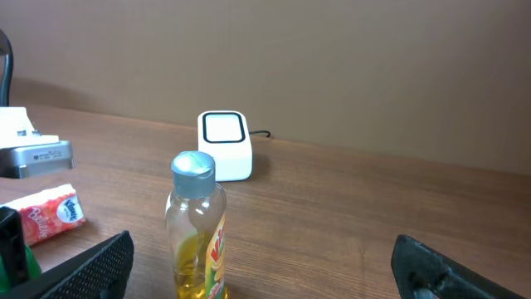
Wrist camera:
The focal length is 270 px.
[request] Scanning the image right to left, which of the red packet at 51,210 or the bottle at 196,204 would the arm reach last? Return JSON.
[reply] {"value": "the red packet"}
[request] If the robot pushed the red packet at 51,210 sideways toward the bottle at 196,204, would it push to the left or right, as seen by the camera? Return JSON.
[reply] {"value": "right"}
[request] In a re-render with exponential distance fog, which would show weaker contrast, the bottle at 196,204 or the red packet at 51,210? Return JSON.
[reply] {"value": "the red packet"}
